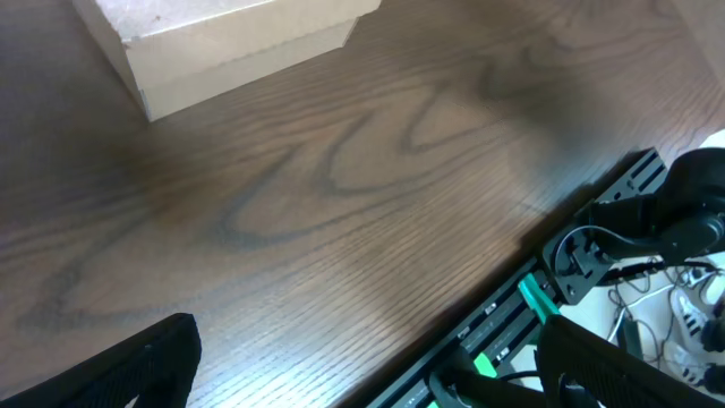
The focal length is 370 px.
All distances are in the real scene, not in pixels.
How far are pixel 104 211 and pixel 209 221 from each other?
0.068 m

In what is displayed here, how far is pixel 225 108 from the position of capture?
30.3 cm

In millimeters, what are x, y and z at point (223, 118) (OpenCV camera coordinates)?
(-116, -71, 300)

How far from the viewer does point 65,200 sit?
245mm

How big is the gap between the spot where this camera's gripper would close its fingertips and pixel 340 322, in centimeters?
21.7

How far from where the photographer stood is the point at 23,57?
0.834 ft

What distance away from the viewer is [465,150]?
39.7 cm

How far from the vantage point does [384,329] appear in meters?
0.316

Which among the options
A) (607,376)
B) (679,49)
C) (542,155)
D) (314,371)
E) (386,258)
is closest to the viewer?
(607,376)

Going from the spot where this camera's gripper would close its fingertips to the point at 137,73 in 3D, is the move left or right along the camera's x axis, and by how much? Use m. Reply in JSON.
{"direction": "left", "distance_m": 0.126}

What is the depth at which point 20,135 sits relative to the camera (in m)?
0.244

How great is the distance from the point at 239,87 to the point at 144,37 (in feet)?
0.407

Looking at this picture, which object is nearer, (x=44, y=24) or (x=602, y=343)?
(x=602, y=343)

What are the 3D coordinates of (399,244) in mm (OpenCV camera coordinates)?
(31, 36, 339)

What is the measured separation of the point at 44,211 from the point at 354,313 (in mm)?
230

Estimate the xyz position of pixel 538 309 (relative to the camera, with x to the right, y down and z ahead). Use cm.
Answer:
(16.8, 10.2, 35.4)

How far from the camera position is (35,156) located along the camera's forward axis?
24.4 cm

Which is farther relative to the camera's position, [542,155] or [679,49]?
[679,49]

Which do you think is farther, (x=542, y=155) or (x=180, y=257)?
(x=542, y=155)

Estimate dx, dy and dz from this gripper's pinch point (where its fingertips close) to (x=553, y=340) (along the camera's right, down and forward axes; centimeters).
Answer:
(4.6, -0.1, -0.8)

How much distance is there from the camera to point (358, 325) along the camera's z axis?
0.307 m

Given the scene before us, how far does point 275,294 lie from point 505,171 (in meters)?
0.282

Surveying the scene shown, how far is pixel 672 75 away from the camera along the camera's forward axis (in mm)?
618

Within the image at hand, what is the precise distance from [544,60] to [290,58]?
1.157 ft

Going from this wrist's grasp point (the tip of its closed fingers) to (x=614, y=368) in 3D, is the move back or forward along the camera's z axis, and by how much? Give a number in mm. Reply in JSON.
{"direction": "back", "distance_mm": 29}

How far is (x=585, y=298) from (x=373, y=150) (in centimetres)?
29.0

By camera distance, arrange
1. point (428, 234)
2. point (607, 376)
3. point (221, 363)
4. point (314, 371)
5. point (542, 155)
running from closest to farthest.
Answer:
1. point (607, 376)
2. point (221, 363)
3. point (314, 371)
4. point (428, 234)
5. point (542, 155)
